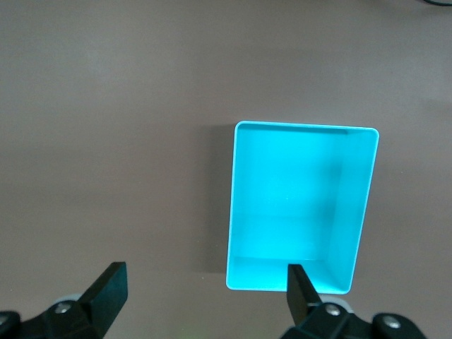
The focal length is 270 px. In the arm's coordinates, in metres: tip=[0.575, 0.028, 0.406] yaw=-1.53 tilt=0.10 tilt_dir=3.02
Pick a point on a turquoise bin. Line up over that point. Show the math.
Turquoise bin: pixel (301, 176)
Going straight down, the gripper lands at: (223, 157)
Error right in the image ≈ 0.162 m
Error up in the image ≈ -0.042 m
Image right, in the arm's axes = (cos(yaw), sin(yaw)) = (cos(-1.53), sin(-1.53)) = (0.041, -0.999)
Image up, in the arm's axes = (-sin(yaw), cos(yaw)) = (0.999, 0.041)
Move = error right × image right + error up × image up = 0.162 × (0.041, -0.999) + (-0.042) × (0.999, 0.041) = (-0.035, -0.164) m
New position = tip + move = (0.575, 0.028) + (-0.035, -0.164) = (0.540, -0.136) m
Length of the move = √((-0.035)² + (-0.164)²) = 0.168 m
Lined up before moving (within 0.02 m)? 0.168 ≥ 0.02, so no
